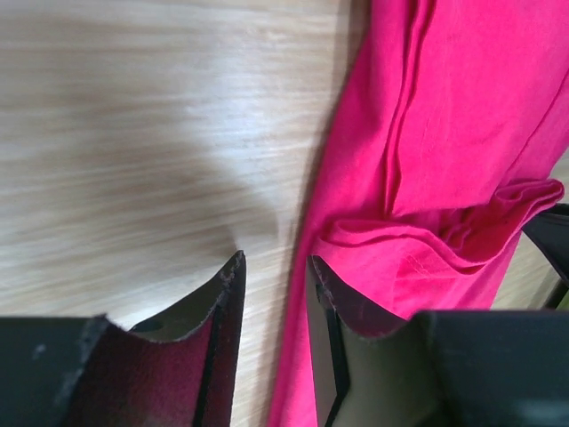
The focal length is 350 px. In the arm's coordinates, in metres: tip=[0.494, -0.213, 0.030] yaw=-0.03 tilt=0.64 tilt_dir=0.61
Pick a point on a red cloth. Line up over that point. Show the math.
Red cloth: pixel (447, 140)
Going straight down, the gripper lands at: (265, 245)
Offset right in the image: about 0.095 m
Offset up in the image: about 0.038 m
Image right, in the arm's axes = (cos(yaw), sin(yaw)) = (cos(-0.03), sin(-0.03)) = (1.000, -0.030)
Image up, in the arm's axes = (-sin(yaw), cos(yaw)) = (0.030, 1.000)
Move = offset right * image right + offset up * image up = 0.095 * (1.000, -0.030) + 0.038 * (0.030, 1.000) = (0.096, 0.035) m
Goal = tip + move = (0.494, -0.213) + (0.096, 0.035) = (0.590, -0.178) m
Length of the move = sqrt(0.096^2 + 0.035^2) = 0.102 m
Lined up before the move (within 0.02 m)? 0.102 >= 0.02, so no
